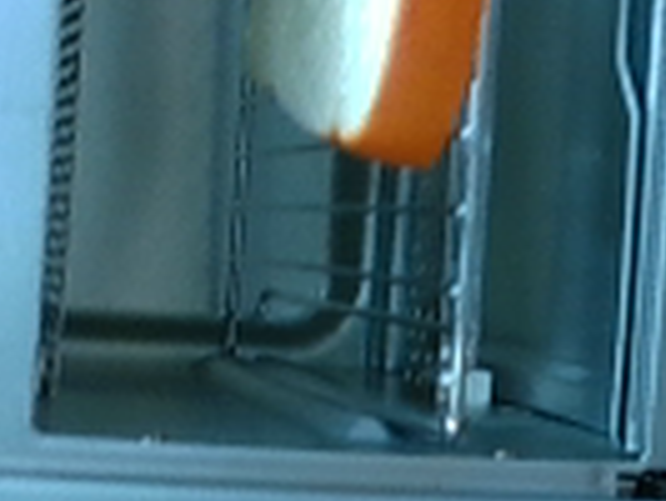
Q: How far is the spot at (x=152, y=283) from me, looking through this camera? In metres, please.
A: 0.559
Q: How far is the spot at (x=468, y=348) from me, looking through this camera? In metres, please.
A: 0.344
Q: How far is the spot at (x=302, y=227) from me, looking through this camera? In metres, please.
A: 0.567
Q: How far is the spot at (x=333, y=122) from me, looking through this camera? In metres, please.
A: 0.368
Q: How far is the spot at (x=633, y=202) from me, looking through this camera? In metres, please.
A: 0.362
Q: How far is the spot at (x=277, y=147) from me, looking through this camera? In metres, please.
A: 0.561
